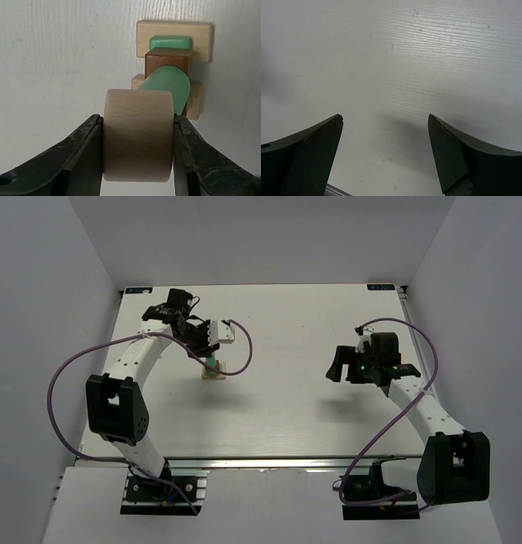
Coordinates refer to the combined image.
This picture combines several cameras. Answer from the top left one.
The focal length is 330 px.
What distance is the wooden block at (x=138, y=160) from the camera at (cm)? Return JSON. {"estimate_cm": 13.6}
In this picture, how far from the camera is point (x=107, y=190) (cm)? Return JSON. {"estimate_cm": 33.6}
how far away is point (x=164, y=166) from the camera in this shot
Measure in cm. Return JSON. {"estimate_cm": 13.8}
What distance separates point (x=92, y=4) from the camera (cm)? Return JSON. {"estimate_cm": 28.1}
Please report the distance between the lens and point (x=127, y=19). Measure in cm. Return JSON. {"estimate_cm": 27.6}
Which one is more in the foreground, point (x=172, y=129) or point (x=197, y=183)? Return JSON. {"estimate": "point (x=197, y=183)"}
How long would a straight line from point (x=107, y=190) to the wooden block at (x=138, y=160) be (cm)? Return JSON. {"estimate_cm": 21.3}
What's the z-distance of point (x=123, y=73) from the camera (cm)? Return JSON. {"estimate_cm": 29.2}
